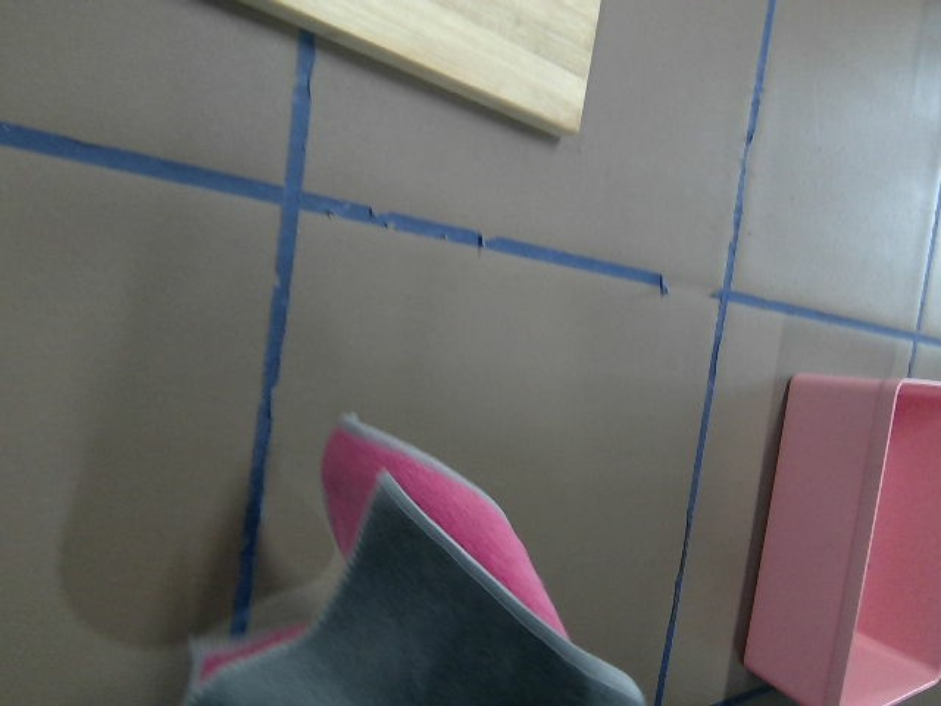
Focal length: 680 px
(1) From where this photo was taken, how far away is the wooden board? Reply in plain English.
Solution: Depth: 42.3 cm.
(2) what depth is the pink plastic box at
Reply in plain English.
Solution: Close to 60.2 cm.
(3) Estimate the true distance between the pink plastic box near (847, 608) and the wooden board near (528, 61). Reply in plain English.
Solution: Somewhere around 53.3 cm.
